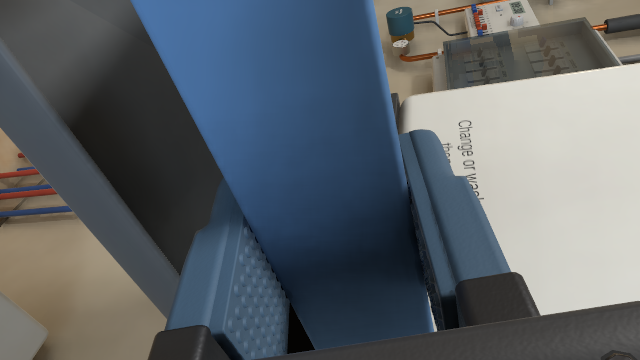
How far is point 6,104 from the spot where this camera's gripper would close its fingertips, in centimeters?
12.1

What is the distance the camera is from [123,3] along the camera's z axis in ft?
0.732

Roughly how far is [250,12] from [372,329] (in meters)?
0.102

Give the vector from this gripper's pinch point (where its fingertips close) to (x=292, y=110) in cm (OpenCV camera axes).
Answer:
(-1.1, -2.0, -4.6)

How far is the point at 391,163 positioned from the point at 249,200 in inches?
1.33

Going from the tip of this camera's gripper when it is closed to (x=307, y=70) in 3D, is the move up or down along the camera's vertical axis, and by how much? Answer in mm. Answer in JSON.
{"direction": "up", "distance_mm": 26}

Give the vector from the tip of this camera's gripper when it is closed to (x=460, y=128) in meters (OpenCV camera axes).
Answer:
(0.115, -0.050, 0.240)

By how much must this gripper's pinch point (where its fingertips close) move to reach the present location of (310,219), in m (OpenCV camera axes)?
(-0.008, 0.004, -0.026)

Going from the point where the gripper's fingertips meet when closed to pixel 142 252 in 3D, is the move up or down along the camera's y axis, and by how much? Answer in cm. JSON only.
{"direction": "down", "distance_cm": 2.7}

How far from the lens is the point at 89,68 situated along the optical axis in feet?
0.649

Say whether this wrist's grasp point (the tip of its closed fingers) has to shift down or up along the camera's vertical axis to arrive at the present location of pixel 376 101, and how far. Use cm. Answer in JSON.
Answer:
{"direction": "up", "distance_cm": 2.1}

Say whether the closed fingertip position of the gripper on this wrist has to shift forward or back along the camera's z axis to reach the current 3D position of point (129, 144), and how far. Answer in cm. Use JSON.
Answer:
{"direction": "forward", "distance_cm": 8.7}

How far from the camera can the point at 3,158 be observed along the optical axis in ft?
4.066

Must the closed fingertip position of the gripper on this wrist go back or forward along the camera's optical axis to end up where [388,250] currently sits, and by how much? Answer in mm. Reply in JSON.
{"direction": "back", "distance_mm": 19}

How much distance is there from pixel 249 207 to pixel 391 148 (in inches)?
1.42

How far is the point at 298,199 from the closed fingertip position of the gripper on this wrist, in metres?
0.032

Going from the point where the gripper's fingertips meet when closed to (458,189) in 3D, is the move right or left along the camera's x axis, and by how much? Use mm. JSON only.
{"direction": "right", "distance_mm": 25}

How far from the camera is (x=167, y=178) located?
24.5cm

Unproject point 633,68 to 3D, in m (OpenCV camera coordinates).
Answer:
(0.270, -0.096, 0.371)

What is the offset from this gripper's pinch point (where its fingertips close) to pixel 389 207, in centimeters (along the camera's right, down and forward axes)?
(1.1, 0.1, -2.8)
